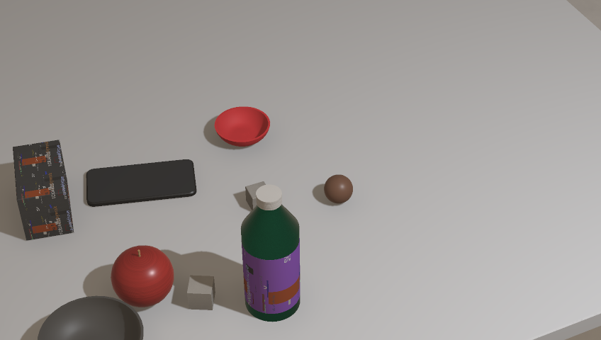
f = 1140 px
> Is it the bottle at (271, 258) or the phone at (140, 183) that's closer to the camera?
The bottle is the nearer one.
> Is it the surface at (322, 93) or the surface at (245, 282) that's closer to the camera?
The surface at (245, 282) is the nearer one.
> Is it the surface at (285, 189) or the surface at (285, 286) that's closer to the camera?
The surface at (285, 286) is the nearer one.
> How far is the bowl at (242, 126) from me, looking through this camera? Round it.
The bowl at (242, 126) sits about 1.7 m away.
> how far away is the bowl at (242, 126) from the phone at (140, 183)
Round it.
roughly 0.2 m
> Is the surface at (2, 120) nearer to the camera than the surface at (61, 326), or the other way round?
Closer: the surface at (61, 326)
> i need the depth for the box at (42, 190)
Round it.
Its depth is about 1.5 m.
